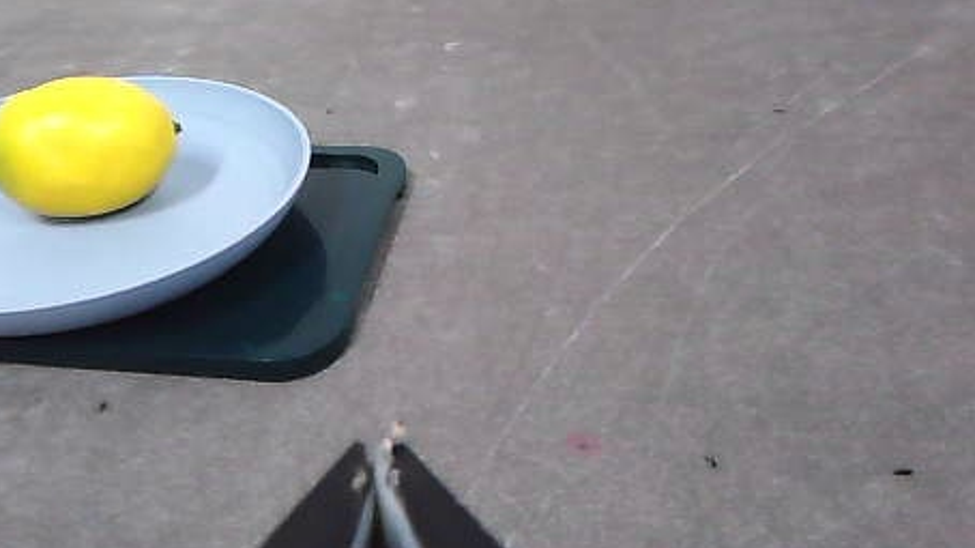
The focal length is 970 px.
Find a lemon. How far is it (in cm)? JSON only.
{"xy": [82, 145], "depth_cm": 38.2}
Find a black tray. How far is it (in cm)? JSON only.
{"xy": [278, 316], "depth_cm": 35.0}
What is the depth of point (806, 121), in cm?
46.1
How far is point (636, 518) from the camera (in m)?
0.270
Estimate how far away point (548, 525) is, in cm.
27.1
